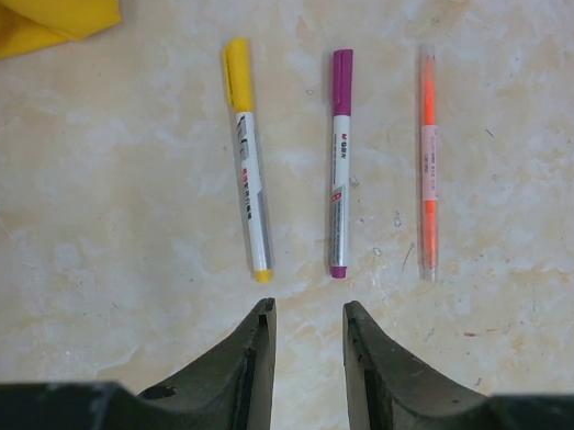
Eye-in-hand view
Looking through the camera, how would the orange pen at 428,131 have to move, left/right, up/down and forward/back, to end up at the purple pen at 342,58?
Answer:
5.6 cm to the left, 3.8 cm up, 1.8 cm back
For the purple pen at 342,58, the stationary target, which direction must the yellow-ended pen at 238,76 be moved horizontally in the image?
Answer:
right
